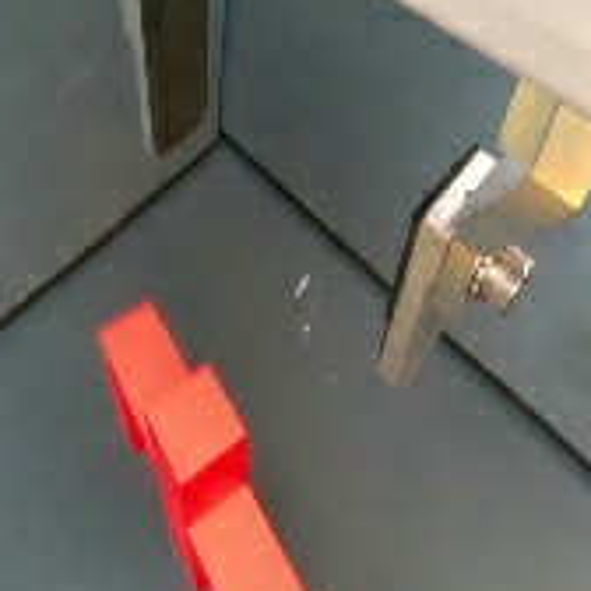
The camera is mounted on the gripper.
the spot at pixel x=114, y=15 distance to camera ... 0.39 metres
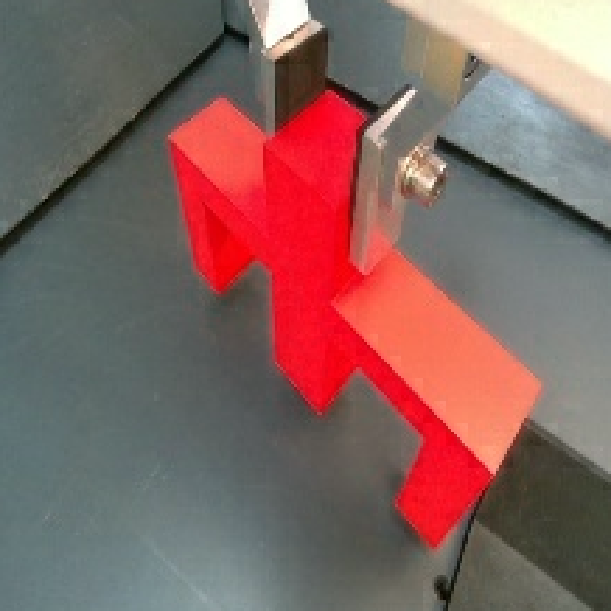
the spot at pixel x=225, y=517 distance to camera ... 0.20 metres
